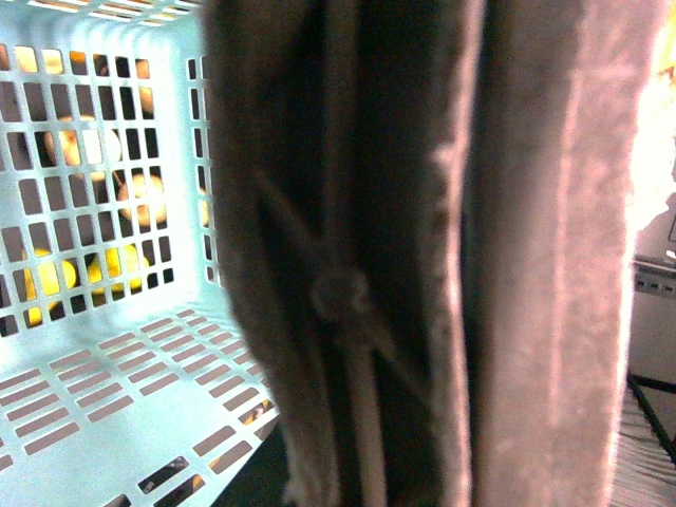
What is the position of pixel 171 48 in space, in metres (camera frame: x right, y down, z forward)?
(-0.117, -0.149, 0.294)

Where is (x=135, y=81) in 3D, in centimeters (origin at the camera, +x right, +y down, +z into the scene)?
(-13.5, -11.9, 27.9)

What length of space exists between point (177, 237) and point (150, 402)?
132 mm

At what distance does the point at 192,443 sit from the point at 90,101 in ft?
0.723

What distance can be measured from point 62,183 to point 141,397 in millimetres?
143

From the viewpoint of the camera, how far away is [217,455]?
22.1 cm

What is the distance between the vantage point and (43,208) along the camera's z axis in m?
0.259

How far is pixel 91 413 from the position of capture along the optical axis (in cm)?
23.9

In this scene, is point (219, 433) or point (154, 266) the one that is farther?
point (154, 266)

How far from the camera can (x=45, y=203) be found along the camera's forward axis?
0.848 feet

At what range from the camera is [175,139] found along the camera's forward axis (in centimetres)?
31.2

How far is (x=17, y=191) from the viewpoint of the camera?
0.805 ft

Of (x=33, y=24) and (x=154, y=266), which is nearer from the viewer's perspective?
(x=33, y=24)

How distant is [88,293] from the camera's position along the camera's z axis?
293mm

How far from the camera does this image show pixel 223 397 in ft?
0.846

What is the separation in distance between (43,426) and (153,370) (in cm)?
6.5
